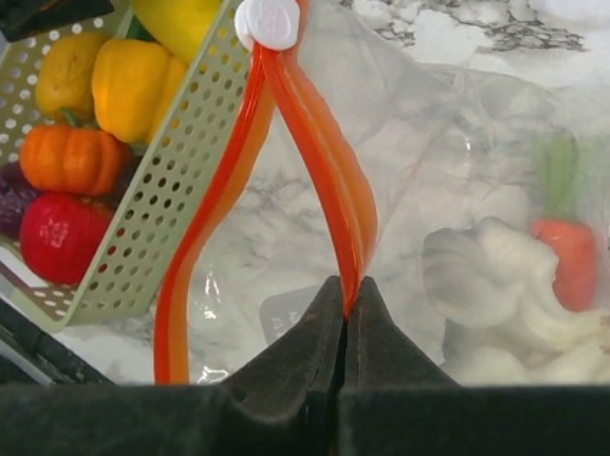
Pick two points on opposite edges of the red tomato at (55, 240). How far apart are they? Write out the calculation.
Actual size ≈ 6.9 cm
Edges: (40, 277), (75, 196)
Size in the image = √((75 − 40)² + (277 − 196)²) = 88 px
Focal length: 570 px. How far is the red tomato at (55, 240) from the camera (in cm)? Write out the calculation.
Distance from the camera = focal length × actual size / size in the image = 570 × 6.9 / 88 = 44.7 cm
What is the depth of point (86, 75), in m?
0.484
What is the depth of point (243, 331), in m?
0.439
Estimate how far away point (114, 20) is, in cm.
53.3
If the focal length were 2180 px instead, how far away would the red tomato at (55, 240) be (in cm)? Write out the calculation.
Distance from the camera = focal length × actual size / size in the image = 2180 × 6.9 / 88 = 170.9 cm
